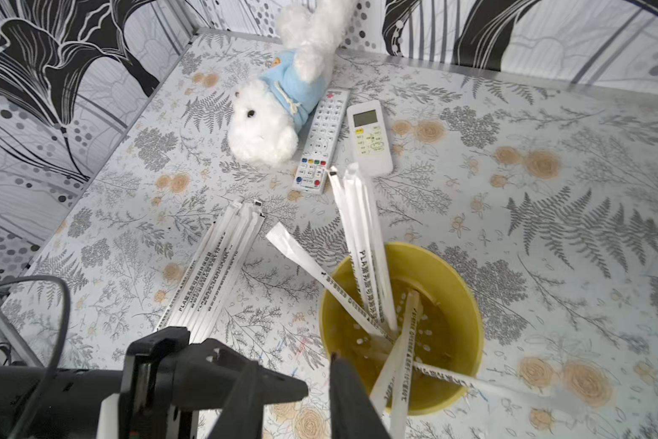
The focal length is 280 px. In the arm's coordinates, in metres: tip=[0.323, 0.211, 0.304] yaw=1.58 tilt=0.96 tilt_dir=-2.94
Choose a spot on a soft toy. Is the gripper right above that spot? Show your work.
Soft toy: pixel (276, 99)
Where the gripper would land: (361, 371)
Offset right in the image ≈ -0.086 m
Offset up in the image ≈ 0.335 m
Image right, in the arm's axes = (cos(yaw), sin(yaw)) = (cos(1.58), sin(1.58)) = (-0.009, 1.000)
Image up, in the arm's axes = (-sin(yaw), cos(yaw)) = (-1.000, -0.009)
Move = offset right · image right + offset up · image up = -0.086 · (-0.009, 1.000) + 0.335 · (-1.000, -0.009) = (-0.334, -0.089) m
Goal = tip + move = (0.323, 0.211) + (-0.334, -0.089) = (-0.011, 0.122) m
Length of the move = √((-0.334)² + (-0.089)²) = 0.346 m
Lined up (within 0.02 m)? 0.346 ≥ 0.02, so no
